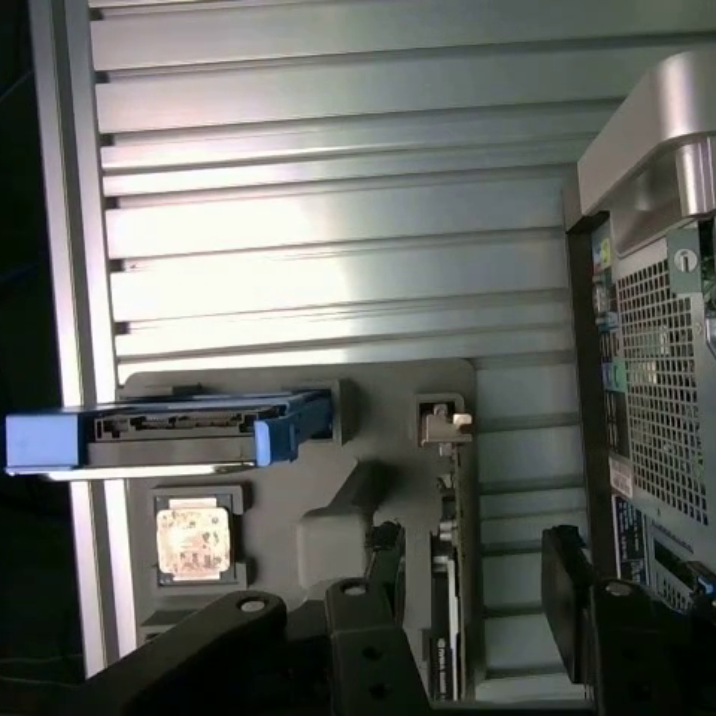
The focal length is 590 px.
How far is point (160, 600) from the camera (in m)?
0.363
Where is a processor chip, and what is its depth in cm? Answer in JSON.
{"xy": [193, 525], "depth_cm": 35.1}
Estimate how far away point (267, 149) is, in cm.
37.2
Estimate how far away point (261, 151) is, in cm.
37.2
